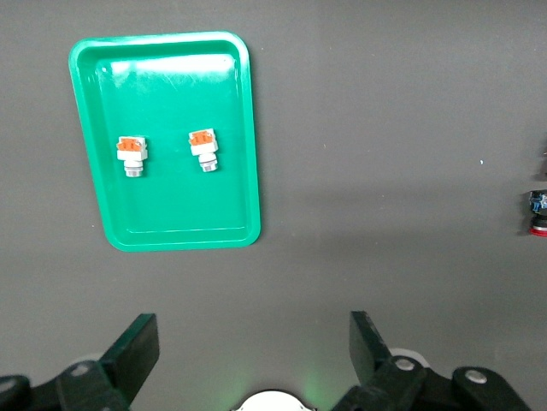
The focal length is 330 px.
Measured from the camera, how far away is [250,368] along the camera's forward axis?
2.202 ft

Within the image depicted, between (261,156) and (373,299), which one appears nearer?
(261,156)

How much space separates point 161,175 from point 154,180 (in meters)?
0.014

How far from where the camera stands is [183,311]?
0.632 meters

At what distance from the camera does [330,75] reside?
50.8 cm

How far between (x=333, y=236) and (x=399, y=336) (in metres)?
0.253

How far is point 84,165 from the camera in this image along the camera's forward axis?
551 millimetres

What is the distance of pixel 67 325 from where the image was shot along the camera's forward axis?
25.34 inches

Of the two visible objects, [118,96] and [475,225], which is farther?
[475,225]

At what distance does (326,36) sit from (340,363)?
1.958 feet

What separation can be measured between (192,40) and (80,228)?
37.4cm

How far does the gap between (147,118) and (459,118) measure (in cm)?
49.9

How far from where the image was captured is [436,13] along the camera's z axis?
0.482m

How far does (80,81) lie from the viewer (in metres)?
0.485

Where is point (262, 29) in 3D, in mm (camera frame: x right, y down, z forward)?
(-20, -266, 489)

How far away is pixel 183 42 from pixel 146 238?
321mm

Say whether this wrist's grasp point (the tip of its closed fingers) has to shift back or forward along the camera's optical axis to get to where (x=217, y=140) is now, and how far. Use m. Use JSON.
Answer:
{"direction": "forward", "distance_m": 0.373}

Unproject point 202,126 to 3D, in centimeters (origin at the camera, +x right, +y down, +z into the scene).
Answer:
(-11.9, -13.3, 53.0)

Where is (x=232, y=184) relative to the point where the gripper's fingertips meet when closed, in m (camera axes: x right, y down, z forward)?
(-0.064, -0.104, 0.394)

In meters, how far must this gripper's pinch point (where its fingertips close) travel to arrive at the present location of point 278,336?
0.519

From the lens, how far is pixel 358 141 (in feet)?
1.762

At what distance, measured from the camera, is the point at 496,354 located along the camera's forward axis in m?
0.656

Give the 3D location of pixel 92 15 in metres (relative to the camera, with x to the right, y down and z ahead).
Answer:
(-0.270, -0.285, 0.484)

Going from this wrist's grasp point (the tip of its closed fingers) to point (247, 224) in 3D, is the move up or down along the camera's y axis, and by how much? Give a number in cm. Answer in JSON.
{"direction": "up", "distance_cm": 3.6}

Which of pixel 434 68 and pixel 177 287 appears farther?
pixel 177 287

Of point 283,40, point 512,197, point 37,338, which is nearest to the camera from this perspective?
point 283,40

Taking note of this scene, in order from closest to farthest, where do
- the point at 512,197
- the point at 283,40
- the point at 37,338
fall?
the point at 283,40, the point at 512,197, the point at 37,338
